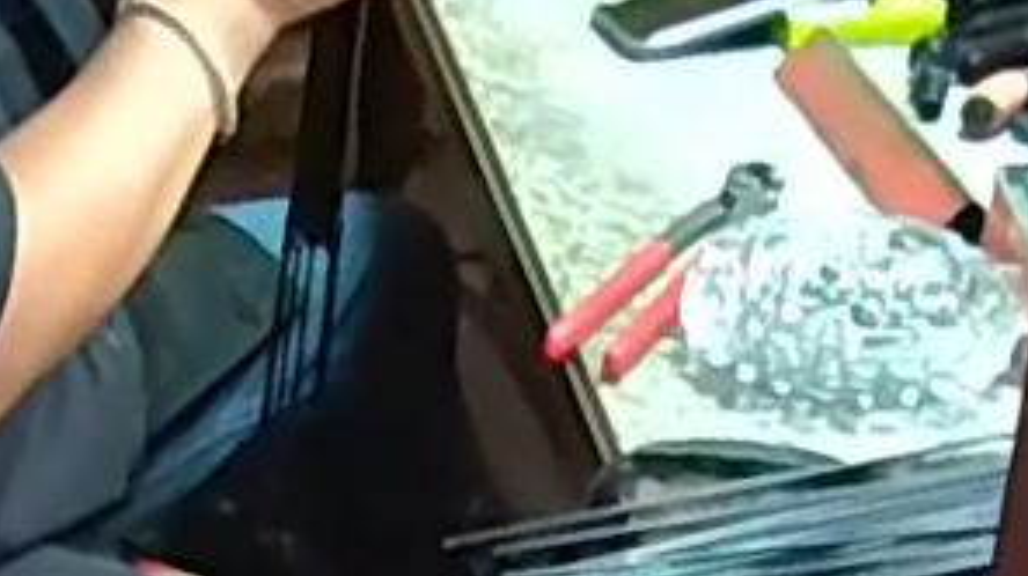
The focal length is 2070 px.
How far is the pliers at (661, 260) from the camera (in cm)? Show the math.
Edge pixels: (543, 346), (775, 170)
Physical span parallel to the image plane: about 12.4 cm
Apparent span = sqrt((775 - 543)^2 + (346 - 170)^2) = 291 px
Distance = focal length * physical span / apparent span = 2070 * 12.4 / 291 = 88.2 cm
